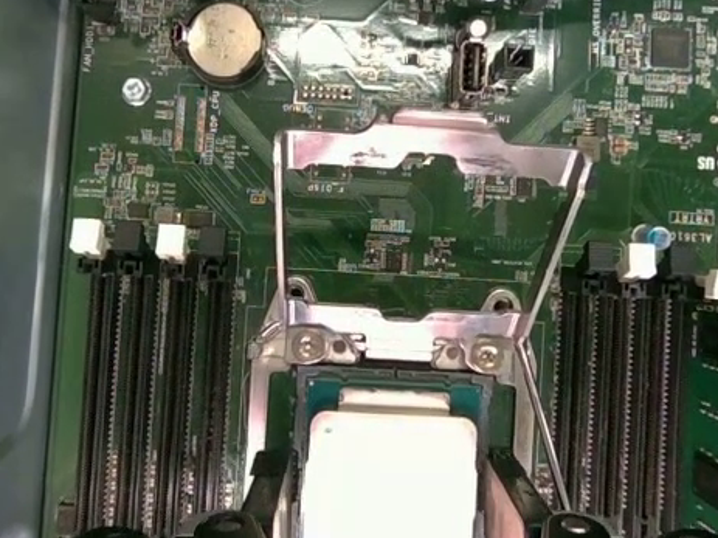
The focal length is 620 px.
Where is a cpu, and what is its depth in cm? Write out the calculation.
Pixel: (386, 479)
Edges: (301, 497), (476, 497)
Span in pixels = 476 - 301 = 175 px
Actual span ~ 4.3 cm
Distance from the camera = focal length * actual span / span in pixels = 620 * 4.3 / 175 = 15.2 cm
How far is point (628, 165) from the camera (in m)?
0.168
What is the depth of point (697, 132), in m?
0.169
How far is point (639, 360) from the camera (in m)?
0.162
